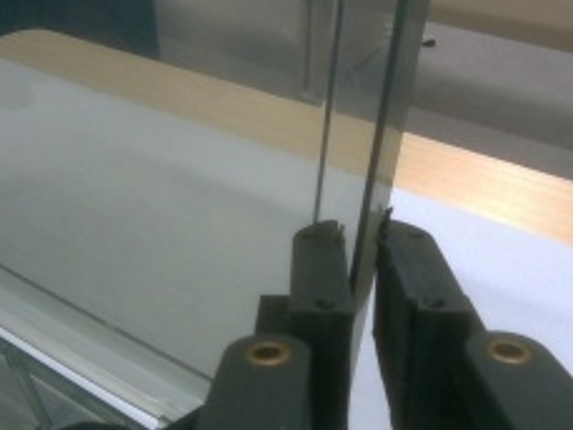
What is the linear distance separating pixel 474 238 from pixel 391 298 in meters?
0.198

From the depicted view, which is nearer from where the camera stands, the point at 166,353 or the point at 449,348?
the point at 449,348

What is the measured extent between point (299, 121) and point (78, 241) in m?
0.117

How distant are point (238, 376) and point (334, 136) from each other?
0.181ft

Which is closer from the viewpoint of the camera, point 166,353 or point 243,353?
point 243,353

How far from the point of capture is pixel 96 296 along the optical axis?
0.666ft

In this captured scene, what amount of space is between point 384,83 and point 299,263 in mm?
34

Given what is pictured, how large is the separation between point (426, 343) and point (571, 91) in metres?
2.155

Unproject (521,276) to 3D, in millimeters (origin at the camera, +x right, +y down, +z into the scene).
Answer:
(111, 29, 250)

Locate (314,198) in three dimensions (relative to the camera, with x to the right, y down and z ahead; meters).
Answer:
(0.006, -0.003, 0.120)

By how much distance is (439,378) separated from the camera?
0.253 feet

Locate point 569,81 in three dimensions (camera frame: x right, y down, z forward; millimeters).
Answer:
(1053, -497, 1984)

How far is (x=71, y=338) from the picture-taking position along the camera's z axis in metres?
0.215

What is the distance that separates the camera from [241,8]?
10.4 centimetres

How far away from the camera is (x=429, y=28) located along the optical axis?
2.348m

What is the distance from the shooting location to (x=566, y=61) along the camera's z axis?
6.952ft

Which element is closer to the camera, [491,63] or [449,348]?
[449,348]

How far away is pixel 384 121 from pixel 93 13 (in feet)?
0.257

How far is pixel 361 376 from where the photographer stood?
207mm

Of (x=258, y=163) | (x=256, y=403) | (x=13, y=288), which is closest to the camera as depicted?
(x=256, y=403)

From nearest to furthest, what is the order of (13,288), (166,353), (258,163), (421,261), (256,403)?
(256,403) → (421,261) → (258,163) → (166,353) → (13,288)

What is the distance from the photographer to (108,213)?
0.589 feet

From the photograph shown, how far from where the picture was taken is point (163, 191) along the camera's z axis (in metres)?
0.162
